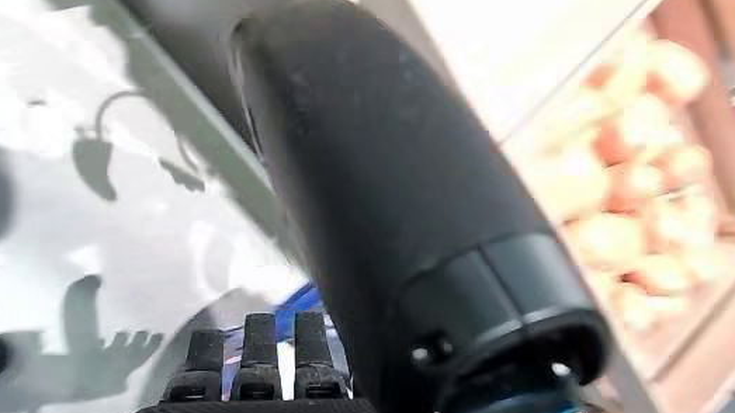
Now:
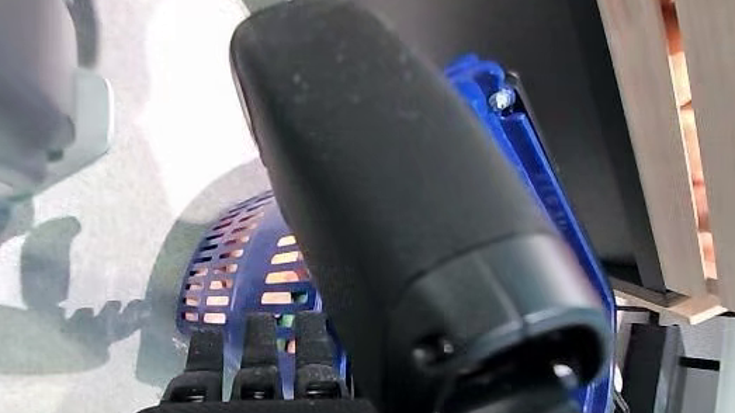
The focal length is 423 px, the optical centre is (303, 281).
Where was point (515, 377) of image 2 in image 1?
on the gripper
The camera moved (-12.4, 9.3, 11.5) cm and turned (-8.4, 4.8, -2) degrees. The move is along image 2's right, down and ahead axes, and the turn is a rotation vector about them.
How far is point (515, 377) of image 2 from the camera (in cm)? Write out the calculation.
Same point in image 1: it moves with the camera, so can't triangulate
Estimated depth ≈ 5.7 cm
